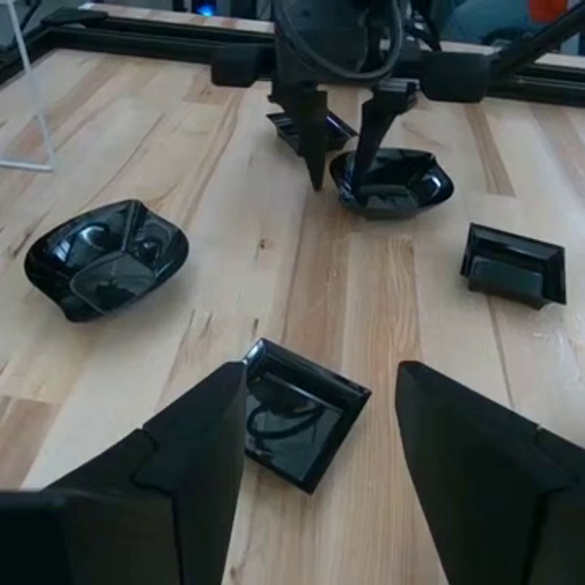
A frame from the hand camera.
Would the centre of the photo get closer to the mini shaped plates seen at (108, 262) if the mini shaped plates seen at (108, 262) were nudged slightly rightward?
yes
Sliding the mini shaped plates seen at (108, 262) straight sideways out of the frame, which way is the longer trip, left or right?
right
